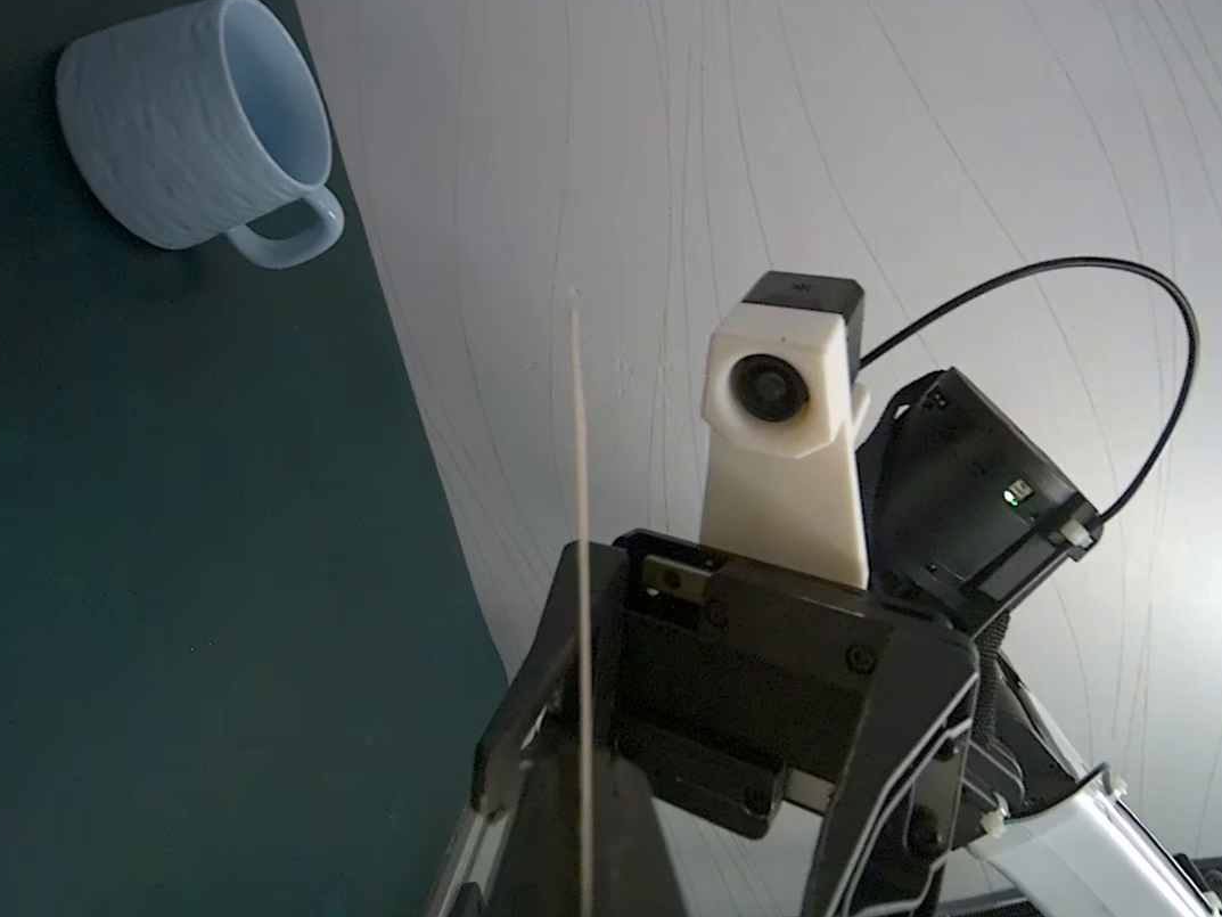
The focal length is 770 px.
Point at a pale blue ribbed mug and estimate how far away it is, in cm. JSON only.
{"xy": [195, 117], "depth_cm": 33.5}
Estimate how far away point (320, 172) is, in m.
0.40
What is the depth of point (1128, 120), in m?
0.60
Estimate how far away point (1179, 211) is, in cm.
60.7
